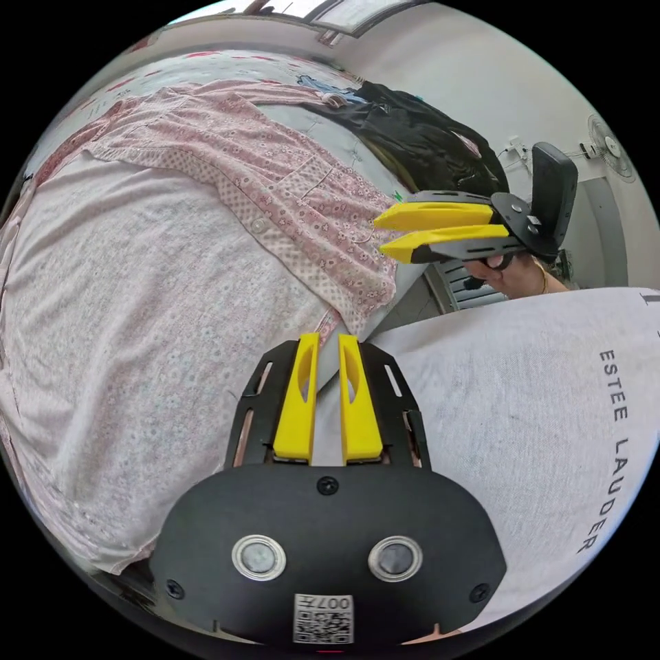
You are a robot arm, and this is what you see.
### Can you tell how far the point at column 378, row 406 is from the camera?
7.8 centimeters

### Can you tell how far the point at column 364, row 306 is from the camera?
30.7 centimeters

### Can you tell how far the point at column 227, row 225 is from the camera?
20.5 centimeters

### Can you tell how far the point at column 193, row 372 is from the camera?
16.6 centimeters

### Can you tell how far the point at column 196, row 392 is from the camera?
16.5 centimeters

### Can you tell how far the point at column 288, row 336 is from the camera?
23.3 centimeters

